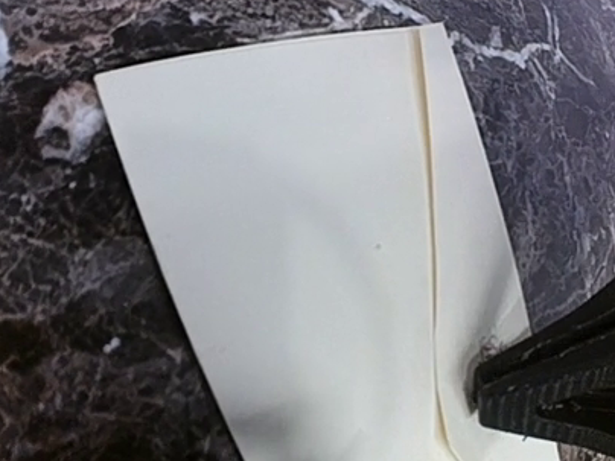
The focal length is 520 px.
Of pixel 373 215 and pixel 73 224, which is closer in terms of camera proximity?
pixel 73 224

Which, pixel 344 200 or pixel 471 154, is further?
pixel 471 154

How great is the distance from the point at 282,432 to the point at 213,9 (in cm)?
9.2

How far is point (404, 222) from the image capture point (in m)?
0.132

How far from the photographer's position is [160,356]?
0.091 m

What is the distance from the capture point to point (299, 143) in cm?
11.5

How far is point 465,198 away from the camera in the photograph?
15.1cm

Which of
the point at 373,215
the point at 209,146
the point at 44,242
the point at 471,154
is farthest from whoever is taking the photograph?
the point at 471,154

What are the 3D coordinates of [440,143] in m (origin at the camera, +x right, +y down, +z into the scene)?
(0.038, -0.025, 0.146)

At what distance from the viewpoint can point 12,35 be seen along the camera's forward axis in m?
0.080

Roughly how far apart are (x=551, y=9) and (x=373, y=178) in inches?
6.78

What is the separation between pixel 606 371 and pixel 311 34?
11.2 centimetres

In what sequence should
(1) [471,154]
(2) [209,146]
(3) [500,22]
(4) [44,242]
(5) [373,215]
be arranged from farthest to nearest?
(3) [500,22], (1) [471,154], (5) [373,215], (2) [209,146], (4) [44,242]

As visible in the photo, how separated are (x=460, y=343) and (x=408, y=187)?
0.046m

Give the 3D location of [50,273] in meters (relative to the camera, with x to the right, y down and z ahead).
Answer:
(-0.043, 0.007, 0.081)

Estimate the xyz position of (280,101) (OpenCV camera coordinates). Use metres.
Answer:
(-0.006, -0.029, 0.114)

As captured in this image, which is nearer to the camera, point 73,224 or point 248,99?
point 73,224

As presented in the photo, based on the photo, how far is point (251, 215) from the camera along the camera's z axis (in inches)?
4.16

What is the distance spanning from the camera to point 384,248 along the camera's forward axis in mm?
126

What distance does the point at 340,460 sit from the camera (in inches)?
4.33

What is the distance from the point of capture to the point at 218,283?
0.326 ft
